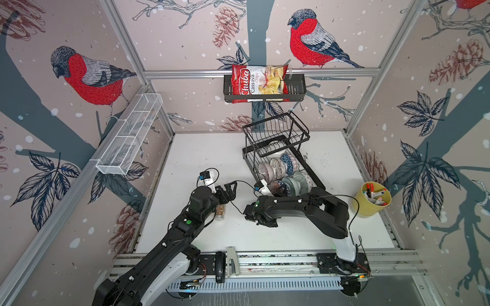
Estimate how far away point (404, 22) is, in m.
0.777
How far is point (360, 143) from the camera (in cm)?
116.0
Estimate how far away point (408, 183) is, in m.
0.798
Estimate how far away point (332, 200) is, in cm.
52.5
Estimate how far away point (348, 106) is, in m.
1.125
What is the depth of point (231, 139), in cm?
125.1
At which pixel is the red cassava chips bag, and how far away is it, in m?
(246, 79), 0.888 m
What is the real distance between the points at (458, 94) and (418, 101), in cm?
14.6
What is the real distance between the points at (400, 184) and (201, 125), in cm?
113.1
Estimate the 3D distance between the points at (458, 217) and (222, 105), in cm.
111.6
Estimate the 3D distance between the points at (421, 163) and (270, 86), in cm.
70.3
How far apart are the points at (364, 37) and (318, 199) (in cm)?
78.0
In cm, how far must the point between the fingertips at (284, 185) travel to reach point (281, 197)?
10.8
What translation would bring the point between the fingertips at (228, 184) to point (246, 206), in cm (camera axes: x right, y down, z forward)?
8.1, 8.1, -4.8
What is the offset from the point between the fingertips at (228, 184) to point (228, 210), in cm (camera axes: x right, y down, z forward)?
-0.9, 14.2, 8.2
